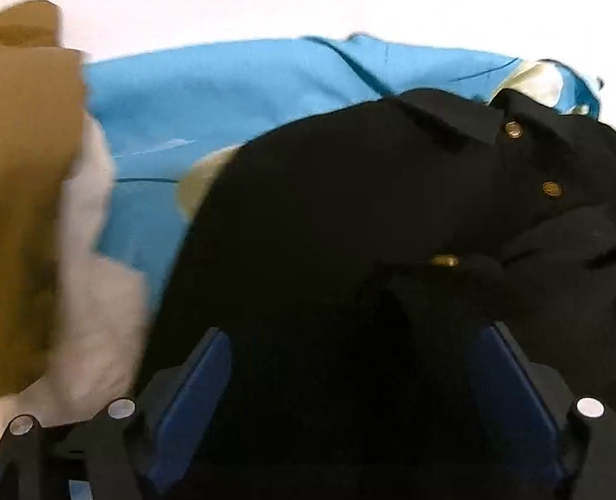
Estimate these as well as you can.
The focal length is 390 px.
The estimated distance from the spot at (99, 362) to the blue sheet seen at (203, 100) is 21.9 cm.
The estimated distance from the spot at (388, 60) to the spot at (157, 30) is 20.0 cm.
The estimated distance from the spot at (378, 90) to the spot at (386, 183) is 14.4 cm.
